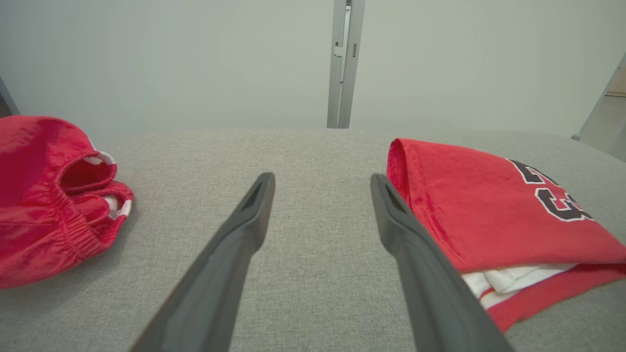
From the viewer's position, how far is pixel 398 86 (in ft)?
2.494

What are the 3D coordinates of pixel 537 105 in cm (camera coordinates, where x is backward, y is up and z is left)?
(-82.5, 22.2, -81.0)

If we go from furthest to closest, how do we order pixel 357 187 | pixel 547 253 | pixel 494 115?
pixel 494 115
pixel 357 187
pixel 547 253

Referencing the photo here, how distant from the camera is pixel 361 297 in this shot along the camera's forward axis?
0.651ft

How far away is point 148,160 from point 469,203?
43.3 cm

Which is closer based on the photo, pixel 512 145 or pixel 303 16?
pixel 512 145

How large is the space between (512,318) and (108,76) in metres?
1.001

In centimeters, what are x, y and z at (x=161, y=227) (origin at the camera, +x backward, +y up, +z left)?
(-25.0, -6.4, 16.0)

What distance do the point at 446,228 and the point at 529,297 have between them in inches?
3.23

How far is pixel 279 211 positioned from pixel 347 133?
259 millimetres

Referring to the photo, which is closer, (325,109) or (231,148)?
(231,148)

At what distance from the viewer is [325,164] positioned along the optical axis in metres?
0.356

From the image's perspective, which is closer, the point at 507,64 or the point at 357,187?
the point at 357,187

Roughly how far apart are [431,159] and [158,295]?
29.6cm

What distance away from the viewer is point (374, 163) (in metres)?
0.362

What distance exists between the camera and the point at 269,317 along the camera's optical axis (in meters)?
0.185

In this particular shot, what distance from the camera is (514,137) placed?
0.496 meters

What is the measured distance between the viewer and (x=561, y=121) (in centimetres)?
86.5

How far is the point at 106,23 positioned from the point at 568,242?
3.303 feet

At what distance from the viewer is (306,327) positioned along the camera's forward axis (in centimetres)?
18.1

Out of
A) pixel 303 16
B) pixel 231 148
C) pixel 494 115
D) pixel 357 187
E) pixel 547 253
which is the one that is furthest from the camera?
pixel 494 115

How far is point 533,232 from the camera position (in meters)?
0.220

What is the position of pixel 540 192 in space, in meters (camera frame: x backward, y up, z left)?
(-0.260, -0.029, -0.258)
